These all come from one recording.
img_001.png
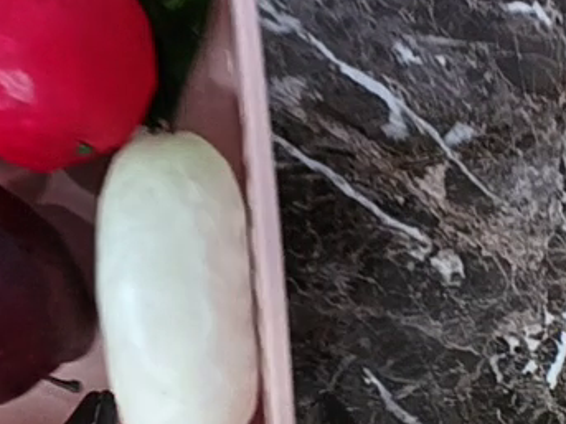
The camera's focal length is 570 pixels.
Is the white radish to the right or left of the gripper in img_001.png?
left
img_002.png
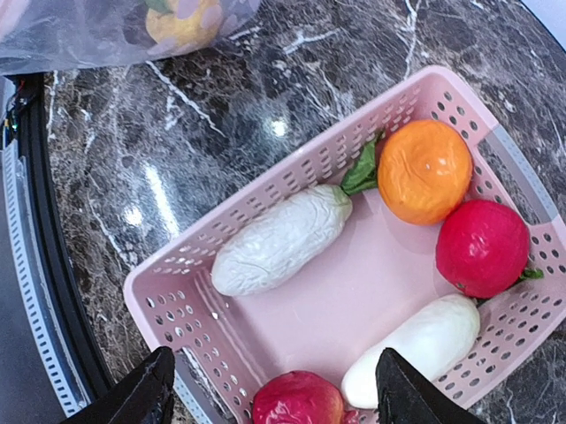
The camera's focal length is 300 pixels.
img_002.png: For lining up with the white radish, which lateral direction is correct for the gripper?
right
